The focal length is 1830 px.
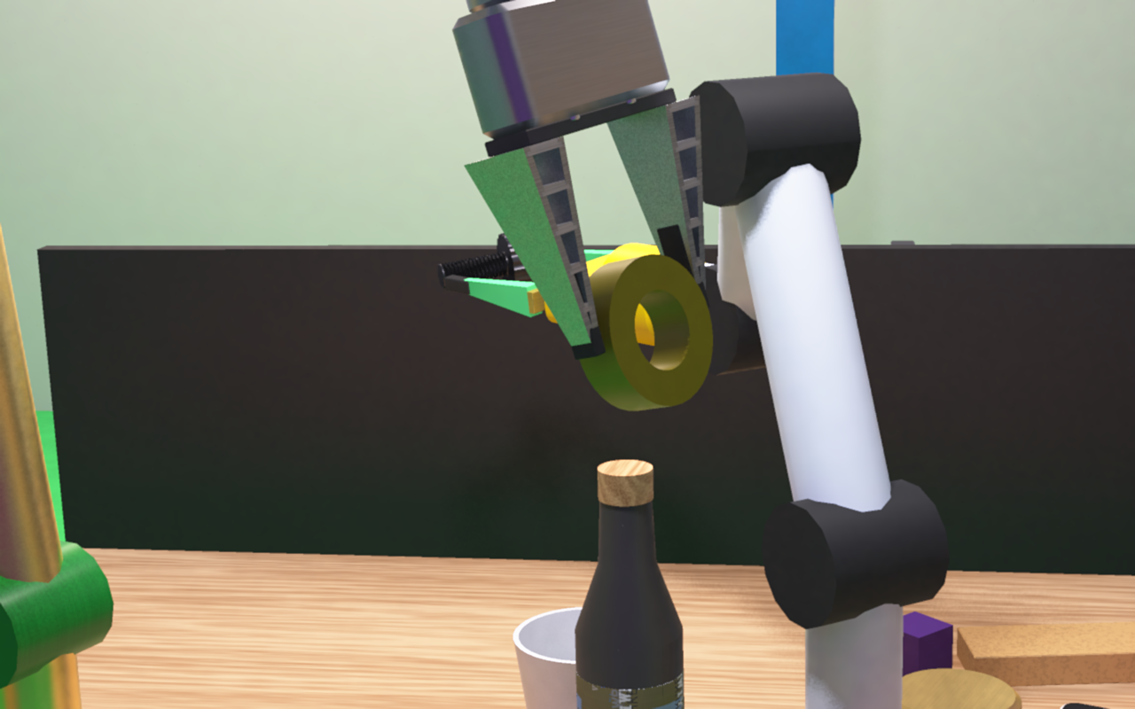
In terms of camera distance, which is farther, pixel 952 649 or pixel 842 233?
pixel 842 233

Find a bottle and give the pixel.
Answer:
(628, 604)

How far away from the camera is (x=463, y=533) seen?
168.9 centimetres

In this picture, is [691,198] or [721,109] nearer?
[691,198]

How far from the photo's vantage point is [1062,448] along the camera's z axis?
5.196 ft

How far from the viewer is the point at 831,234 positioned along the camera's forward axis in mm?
1039

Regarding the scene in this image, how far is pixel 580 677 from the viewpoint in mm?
1007

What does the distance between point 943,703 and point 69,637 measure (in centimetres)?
53.8

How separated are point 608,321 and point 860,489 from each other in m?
0.363

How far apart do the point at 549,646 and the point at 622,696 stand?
16.6 centimetres

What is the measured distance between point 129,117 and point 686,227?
3977mm

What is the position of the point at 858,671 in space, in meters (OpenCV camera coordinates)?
(0.164, 0.178, 1.028)

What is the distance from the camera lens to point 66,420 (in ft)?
5.659

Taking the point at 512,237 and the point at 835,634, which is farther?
the point at 835,634

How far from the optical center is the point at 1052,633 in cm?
128.8

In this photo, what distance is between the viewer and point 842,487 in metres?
1.017

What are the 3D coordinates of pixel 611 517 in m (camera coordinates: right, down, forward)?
(0.024, 0.088, 0.985)

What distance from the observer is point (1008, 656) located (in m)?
1.251
